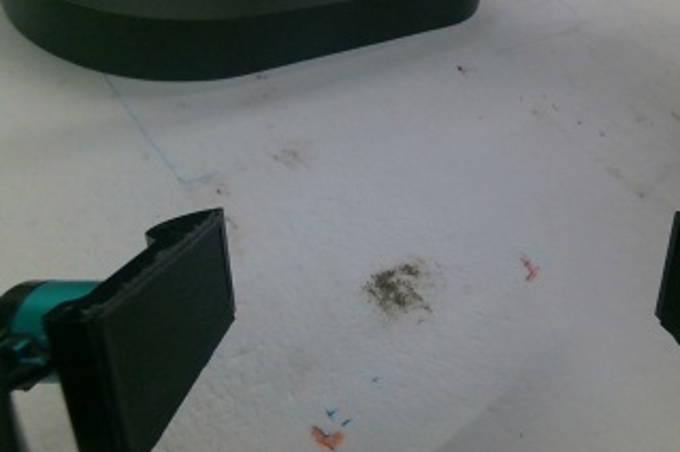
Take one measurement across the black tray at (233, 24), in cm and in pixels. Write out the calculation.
Real size ≈ 24.9 cm
Edges: (7, 14), (472, 14)
Size in pixels = 472 - 7 = 465 px
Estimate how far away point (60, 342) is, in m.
0.06
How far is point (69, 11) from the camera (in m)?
0.18
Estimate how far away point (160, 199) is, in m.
0.17
